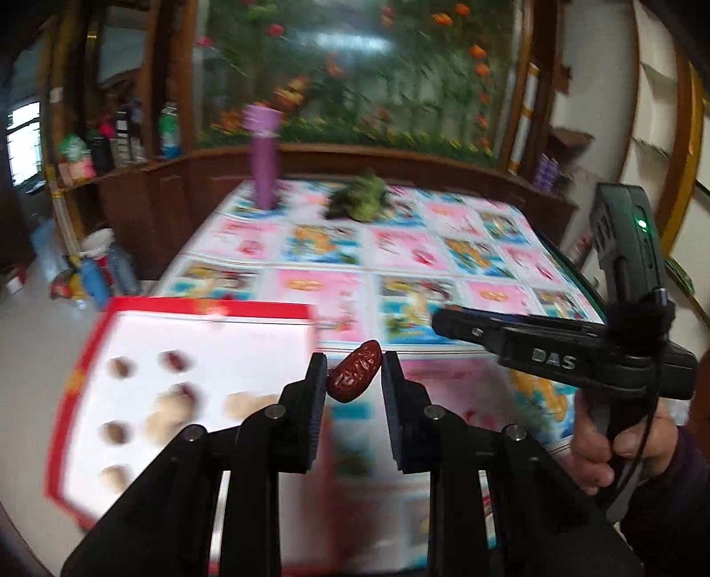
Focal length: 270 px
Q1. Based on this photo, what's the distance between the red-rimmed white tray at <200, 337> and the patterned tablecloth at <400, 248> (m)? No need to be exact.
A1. 0.33 metres

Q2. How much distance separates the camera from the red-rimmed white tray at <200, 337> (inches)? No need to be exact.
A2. 10 inches

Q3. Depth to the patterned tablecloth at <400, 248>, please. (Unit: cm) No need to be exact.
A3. 45 centimetres

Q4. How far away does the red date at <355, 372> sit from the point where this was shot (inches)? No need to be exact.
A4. 4 inches

